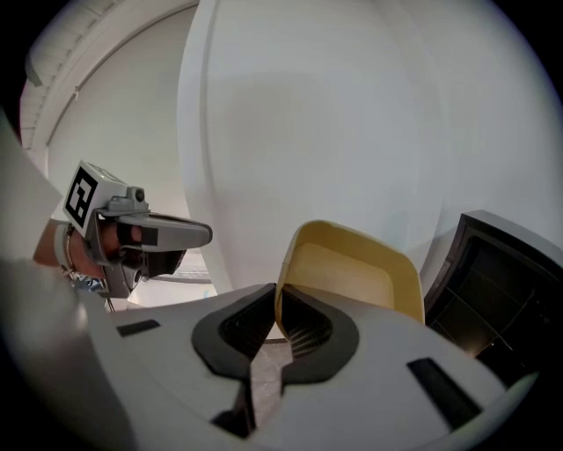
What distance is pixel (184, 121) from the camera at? The depth of pixel (184, 121) is 33.3 cm.
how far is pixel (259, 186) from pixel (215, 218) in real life The segment joining pixel (215, 218) and pixel (259, 186) has a length of 20.5 cm.
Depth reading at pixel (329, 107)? Along the camera's viewing axis, pixel (329, 107) is 36.0 cm out.
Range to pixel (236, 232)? In this image, the depth of pixel (236, 232) is roughly 48.5 cm.
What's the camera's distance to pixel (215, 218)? Measured from the camera, pixel (215, 218) is 46.1 cm away.
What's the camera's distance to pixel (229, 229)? Pixel (229, 229) sits 48.1 cm from the camera.
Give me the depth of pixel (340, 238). Measured from the camera, pixel (340, 238) is 13.3 cm away.
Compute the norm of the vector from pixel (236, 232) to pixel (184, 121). distance from pixel (236, 232) to pixel (184, 121) is roughly 45.1 cm
